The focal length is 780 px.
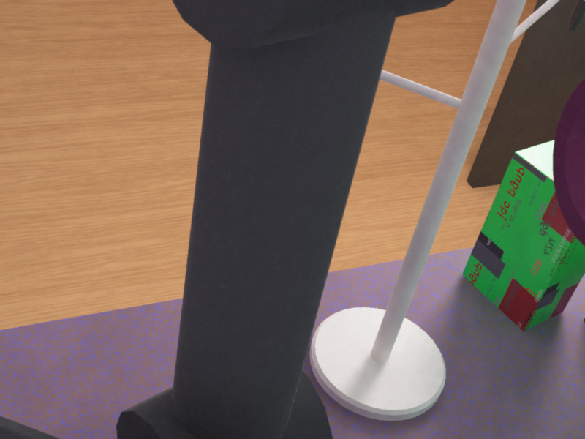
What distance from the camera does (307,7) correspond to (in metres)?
0.256

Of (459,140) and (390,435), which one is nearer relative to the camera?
(459,140)

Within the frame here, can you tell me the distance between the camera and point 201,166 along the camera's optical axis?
0.357m

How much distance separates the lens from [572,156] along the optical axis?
414mm

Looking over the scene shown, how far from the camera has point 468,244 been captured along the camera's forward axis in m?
2.200

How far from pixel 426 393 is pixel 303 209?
15.03 inches

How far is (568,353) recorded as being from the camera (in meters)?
0.763

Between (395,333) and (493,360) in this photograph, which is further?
(493,360)

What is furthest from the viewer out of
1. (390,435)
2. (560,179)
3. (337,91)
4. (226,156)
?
(390,435)

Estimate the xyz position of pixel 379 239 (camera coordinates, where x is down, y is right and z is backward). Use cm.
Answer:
(5.5, 24.1, -214.6)

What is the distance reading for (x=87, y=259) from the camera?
6.203ft

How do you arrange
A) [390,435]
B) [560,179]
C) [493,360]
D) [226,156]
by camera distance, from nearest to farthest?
[226,156] < [560,179] < [390,435] < [493,360]

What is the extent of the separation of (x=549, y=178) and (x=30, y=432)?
1.651ft

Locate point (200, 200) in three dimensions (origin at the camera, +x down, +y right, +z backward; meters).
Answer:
(-0.009, -0.043, -0.362)

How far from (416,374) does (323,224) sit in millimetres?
371

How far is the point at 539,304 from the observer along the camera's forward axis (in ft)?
2.467

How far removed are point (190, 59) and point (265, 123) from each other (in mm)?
2499

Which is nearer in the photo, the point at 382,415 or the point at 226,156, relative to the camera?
the point at 226,156

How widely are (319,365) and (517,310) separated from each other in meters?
0.225

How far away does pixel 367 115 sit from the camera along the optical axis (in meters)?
0.332

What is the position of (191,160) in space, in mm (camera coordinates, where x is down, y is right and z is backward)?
(-172, -296, -2275)

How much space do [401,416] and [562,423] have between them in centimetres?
15.3

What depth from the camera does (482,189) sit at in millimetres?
2424
